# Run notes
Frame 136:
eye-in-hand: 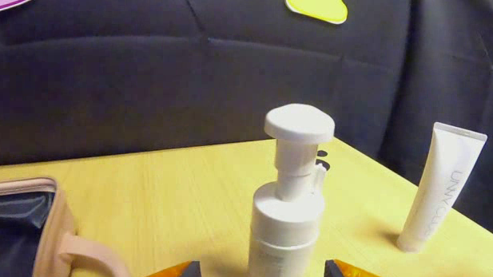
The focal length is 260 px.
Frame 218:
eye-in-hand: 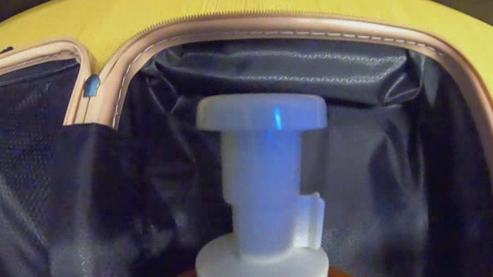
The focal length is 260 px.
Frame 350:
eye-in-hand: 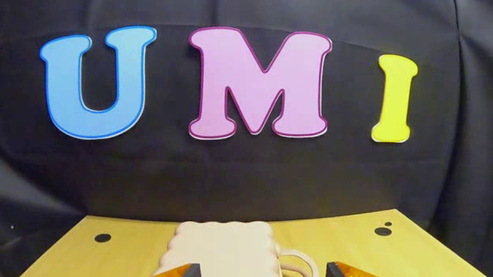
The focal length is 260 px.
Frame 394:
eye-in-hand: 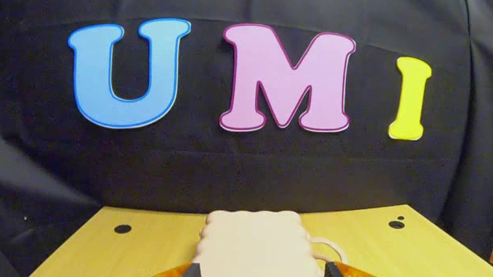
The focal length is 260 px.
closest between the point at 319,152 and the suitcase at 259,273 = The suitcase at 259,273
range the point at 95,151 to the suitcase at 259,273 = 56 centimetres
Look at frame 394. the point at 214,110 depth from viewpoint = 63 centimetres
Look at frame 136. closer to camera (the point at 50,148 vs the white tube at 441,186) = The white tube at 441,186
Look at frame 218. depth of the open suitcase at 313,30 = 14 centimetres
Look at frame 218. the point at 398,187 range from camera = 16 centimetres
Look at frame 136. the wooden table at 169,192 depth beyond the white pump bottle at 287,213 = 22 centimetres
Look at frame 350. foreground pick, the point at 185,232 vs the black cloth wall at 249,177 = The point at 185,232
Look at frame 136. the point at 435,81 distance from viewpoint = 54 centimetres
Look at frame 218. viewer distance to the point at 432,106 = 15 centimetres
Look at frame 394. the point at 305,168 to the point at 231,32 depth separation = 12 centimetres
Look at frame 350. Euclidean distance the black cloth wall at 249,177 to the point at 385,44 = 60 centimetres
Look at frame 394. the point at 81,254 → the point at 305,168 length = 69 centimetres
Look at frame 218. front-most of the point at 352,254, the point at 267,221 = The point at 267,221
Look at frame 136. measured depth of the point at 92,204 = 31 centimetres
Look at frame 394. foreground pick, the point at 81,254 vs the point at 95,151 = The point at 81,254
